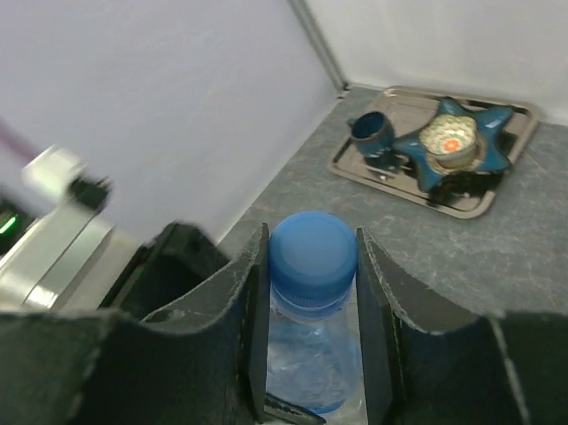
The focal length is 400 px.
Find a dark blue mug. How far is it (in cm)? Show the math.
Location: (371, 131)
Edges: (365, 114), (379, 155)
Apparent span = sqrt((379 - 365)^2 + (155 - 114)^2) = 43 px
Real span: about 8.9 cm
Distance = focal length * real span / apparent span = 400 * 8.9 / 43 = 82.8 cm
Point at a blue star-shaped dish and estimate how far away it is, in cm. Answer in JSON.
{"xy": [492, 119], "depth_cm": 67.4}
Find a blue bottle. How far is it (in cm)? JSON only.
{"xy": [313, 278], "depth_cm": 12.3}
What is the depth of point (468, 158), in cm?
67.5
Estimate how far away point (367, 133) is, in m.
0.80
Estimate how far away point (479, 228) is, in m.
0.61
